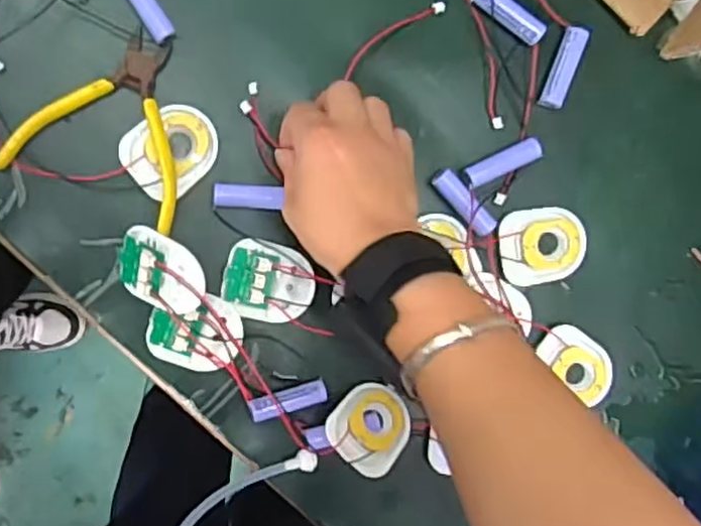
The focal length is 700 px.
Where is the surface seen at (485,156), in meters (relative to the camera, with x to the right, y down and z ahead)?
(0.086, -0.069, 0.471)

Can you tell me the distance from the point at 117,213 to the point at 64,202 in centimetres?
3.4

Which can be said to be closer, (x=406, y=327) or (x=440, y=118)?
(x=406, y=327)

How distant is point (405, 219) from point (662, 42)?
0.790ft

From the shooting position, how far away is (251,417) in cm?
44.4

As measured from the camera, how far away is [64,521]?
120.0 cm

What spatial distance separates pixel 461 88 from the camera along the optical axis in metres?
0.469

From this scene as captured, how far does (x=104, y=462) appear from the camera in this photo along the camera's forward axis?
1.204 meters

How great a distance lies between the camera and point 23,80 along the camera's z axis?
409mm

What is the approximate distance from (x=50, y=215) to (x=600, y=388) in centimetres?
38.3

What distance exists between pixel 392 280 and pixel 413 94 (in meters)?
0.172

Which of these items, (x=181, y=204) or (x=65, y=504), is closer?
(x=181, y=204)

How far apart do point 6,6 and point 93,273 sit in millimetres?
167

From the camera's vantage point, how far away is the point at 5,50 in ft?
1.315

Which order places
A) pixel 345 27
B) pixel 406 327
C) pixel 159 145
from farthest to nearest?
pixel 345 27 > pixel 159 145 > pixel 406 327

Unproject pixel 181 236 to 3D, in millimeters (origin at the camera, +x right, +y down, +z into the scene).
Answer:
(-107, -17, 428)

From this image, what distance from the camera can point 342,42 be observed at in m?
0.454

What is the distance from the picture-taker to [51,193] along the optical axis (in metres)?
0.415

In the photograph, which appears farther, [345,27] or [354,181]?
[345,27]

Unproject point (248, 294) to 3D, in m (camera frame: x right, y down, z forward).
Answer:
(-0.066, 0.020, 0.437)

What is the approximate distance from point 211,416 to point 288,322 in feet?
0.264

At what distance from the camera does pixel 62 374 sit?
1173 millimetres

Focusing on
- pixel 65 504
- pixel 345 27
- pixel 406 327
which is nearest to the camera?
pixel 406 327
